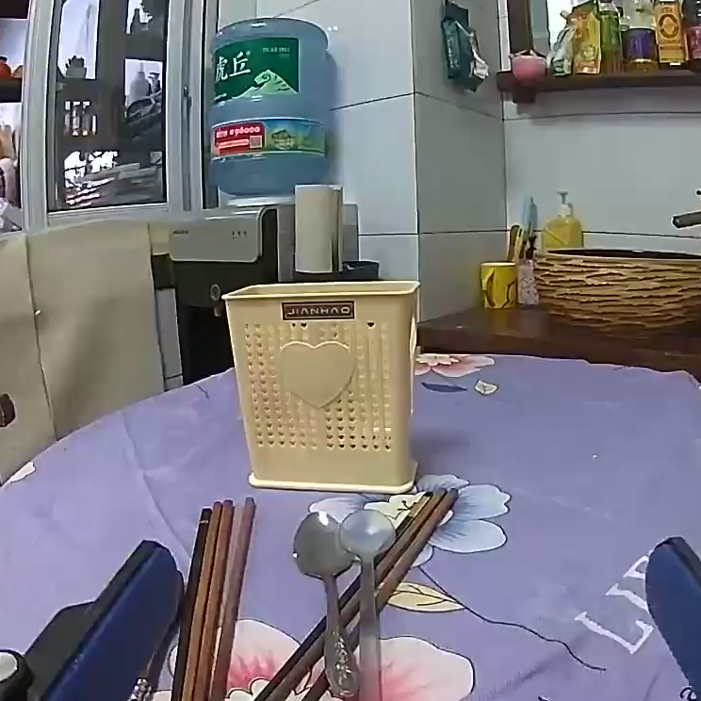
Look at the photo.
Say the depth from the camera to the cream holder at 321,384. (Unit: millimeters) 422 millimeters.
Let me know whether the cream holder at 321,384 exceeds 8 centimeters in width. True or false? True.
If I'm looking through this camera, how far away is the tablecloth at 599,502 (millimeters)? I'd estimate 402 millimeters.
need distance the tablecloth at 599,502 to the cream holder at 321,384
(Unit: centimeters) 22.2 centimeters
